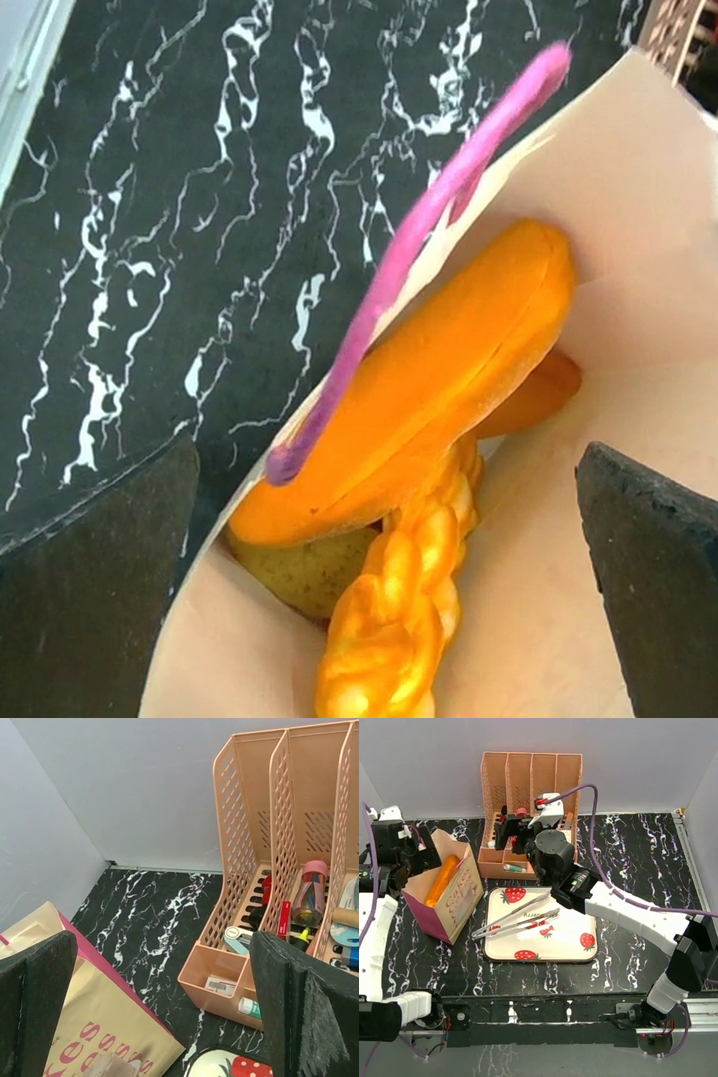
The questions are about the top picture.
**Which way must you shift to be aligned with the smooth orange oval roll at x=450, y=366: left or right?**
right

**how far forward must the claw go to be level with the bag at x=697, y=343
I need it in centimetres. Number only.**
8.6

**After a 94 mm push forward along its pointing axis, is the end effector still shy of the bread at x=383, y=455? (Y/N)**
N

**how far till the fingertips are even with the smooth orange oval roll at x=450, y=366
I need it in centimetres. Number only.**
8.9

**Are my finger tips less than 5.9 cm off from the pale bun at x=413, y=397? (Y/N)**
N

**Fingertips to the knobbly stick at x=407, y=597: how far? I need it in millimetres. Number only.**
120

